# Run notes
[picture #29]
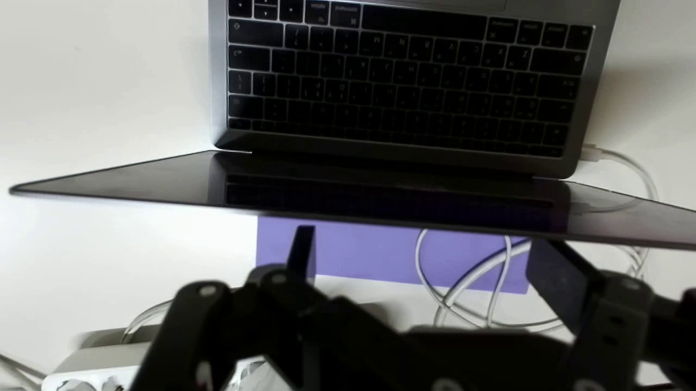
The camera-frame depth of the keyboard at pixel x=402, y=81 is 31.2 centimetres.
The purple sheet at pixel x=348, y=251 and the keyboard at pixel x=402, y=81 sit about 15.5 centimetres from each other.
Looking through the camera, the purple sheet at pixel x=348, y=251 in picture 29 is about 36.5 centimetres away.
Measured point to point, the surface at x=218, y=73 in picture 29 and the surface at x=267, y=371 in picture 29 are 24.4 centimetres apart.
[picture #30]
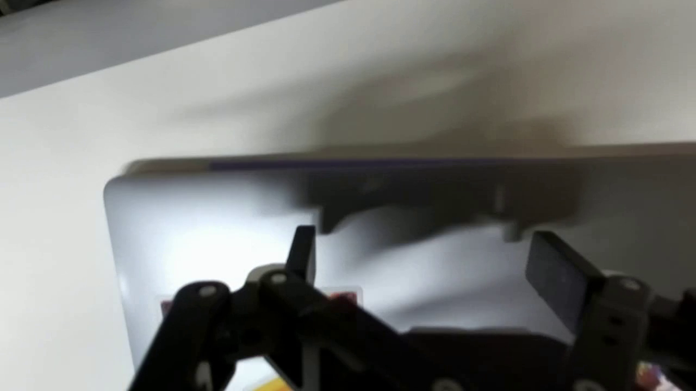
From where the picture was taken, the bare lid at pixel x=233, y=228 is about 18.6 centimetres away.
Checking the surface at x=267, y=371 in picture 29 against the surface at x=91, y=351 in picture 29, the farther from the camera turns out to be the surface at x=91, y=351 in picture 29.
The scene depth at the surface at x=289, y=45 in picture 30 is 17.4 centimetres.
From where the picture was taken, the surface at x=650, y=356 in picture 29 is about 11.5 centimetres away.
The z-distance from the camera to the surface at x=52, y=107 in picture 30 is 17.8 centimetres.
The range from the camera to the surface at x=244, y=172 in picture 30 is 18.0 centimetres.
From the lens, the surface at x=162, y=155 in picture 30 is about 18.4 centimetres away.
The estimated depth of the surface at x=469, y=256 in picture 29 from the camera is 36.8 centimetres.
